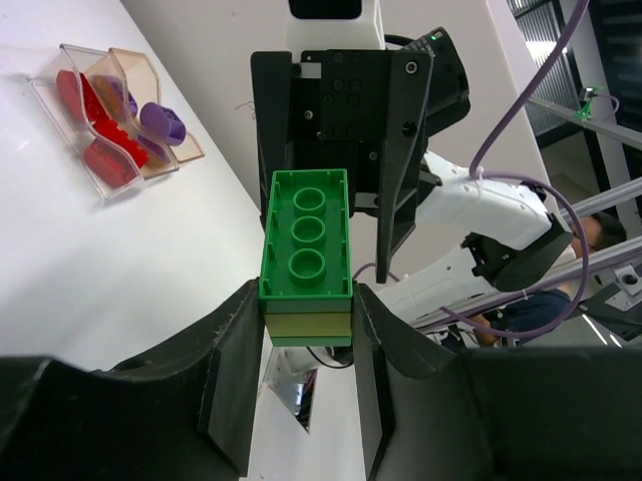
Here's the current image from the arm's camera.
Query: Please verify whether the lens is less than 13 inches from the surface at (91,70).
Result: No
Query: What's the depth of the surface at (621,40) in this frame? Reply in plain English.
Result: The surface at (621,40) sits about 121.7 inches away.
Query: nearer the camera? the surface at (208,193) or the surface at (132,144)
Reply in plain English.
Result: The surface at (132,144) is nearer.
Query: Give me the direct distance from the surface at (621,40) to the surface at (91,70). Reply in plain English.
Result: Close to 155.8 inches.
Query: How far does the surface at (275,39) lie from the point of view of this shot? Reply in plain English.
Result: That's 28.8 inches.
Query: Let me check the distance from the surface at (486,121) to the surface at (208,193). Reply in plain English.
Result: Approximately 20.7 inches.
Query: i need the depth for the surface at (322,459)
Reply in plain English.
Result: About 25.1 inches from the camera.
Query: Is the surface at (486,121) more than 16 inches from where the picture was taken?
Result: Yes
